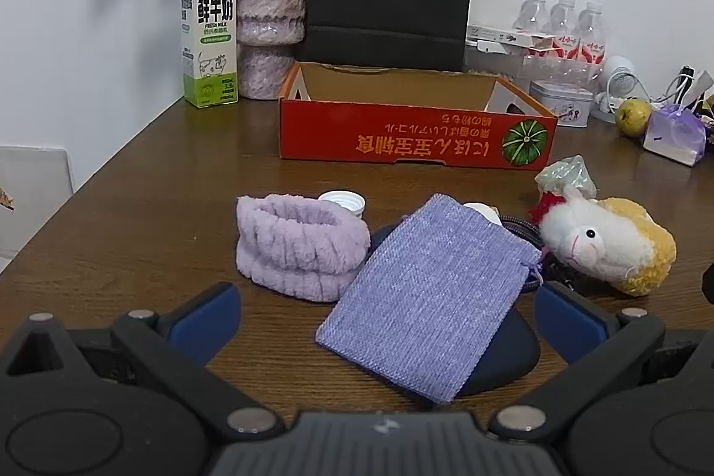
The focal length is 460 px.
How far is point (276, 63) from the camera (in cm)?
71.8
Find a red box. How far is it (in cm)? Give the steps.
Pixel: (336, 113)
Opposite edges: (280, 109), (556, 122)
Apparent size = √((556 - 280)² + (122 - 109)²) = 276 px
Actual size ≈ 32.2 cm
Distance from the camera = focal length · actual size / apparent size = 460 · 32.2 / 276 = 53.7 cm
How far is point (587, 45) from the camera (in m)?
0.797
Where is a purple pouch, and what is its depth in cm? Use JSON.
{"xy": [422, 310], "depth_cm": 25.6}
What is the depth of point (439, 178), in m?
0.506
